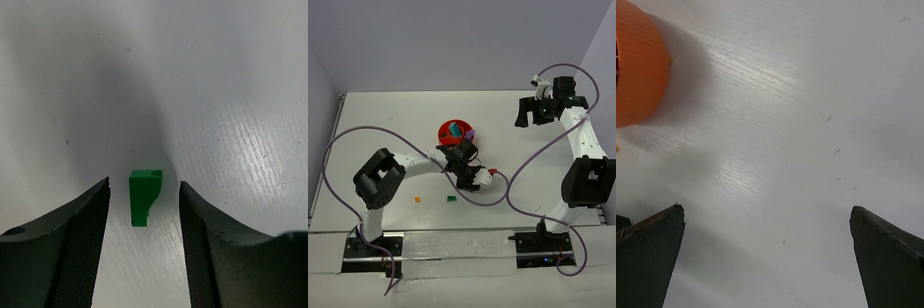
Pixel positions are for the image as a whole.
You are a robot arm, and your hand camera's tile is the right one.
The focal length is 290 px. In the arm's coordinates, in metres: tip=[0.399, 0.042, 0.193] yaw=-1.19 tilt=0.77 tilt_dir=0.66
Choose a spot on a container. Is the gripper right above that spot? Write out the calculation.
Container: pixel (634, 66)
Spot straight below the gripper: (814, 171)
Error right in the image ≈ -0.161 m
Error up in the image ≈ 0.103 m
Image right, in the arm's axes = (cos(yaw), sin(yaw)) = (cos(-1.19), sin(-1.19)) = (0.372, -0.928)
Image up, in the arm's axes = (-sin(yaw), cos(yaw)) = (0.928, 0.372)
Move = error right × image right + error up × image up = -0.161 × (0.372, -0.928) + 0.103 × (0.928, 0.372) = (0.036, 0.188) m
New position = tip + move = (0.399, 0.042) + (0.036, 0.188) = (0.435, 0.230) m
Distance to move = √(0.036² + 0.188²) = 0.191 m
Lined up (within 0.02 m)? 0.191 ≥ 0.02, so no
